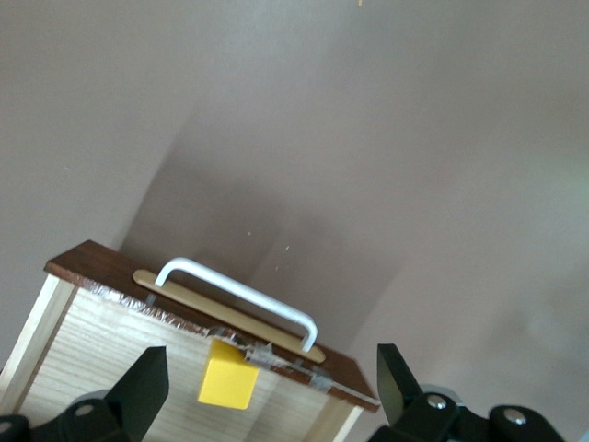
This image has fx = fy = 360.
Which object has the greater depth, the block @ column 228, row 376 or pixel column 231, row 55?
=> Pixel column 231, row 55.
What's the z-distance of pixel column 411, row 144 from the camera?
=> About 46.4 cm.
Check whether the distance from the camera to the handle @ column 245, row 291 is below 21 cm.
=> Nope.
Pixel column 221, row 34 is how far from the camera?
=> About 40.7 cm.
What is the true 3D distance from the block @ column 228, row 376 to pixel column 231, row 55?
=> About 34.9 cm.
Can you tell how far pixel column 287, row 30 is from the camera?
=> About 41.4 cm.
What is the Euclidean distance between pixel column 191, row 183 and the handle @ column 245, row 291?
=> About 17.6 cm.
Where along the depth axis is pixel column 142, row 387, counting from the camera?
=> About 12.4 cm.
